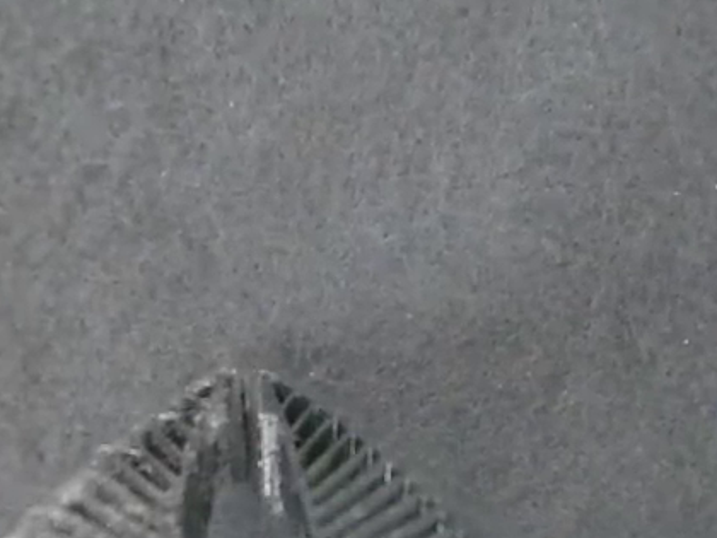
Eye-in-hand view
How far does the camera sit from point (641, 294)?
1) 14 cm 2) 22 cm 3) 9 cm
1)
Say which is more distant from the camera: point (393, 489) or point (692, 217).
1) point (393, 489) 2) point (692, 217)
2)
Point (531, 168) closer than 30 cm to the lens?
1) No 2) Yes
2)
how far away is point (663, 229) from the camera in this shot
1) 3 cm 2) 7 cm 3) 1 cm 4) 14 cm
4)
If you measured straight from point (692, 217) to point (531, 168) with a ruler, what would you get?
1) 3 cm 2) 7 cm
1)
Find the distance between point (682, 417) and the camera.
1) 4 cm 2) 14 cm 3) 2 cm 4) 8 cm
2)
How far does point (272, 116) lie from the point of view of this shot?
1) 13 cm 2) 25 cm 3) 6 cm
1)
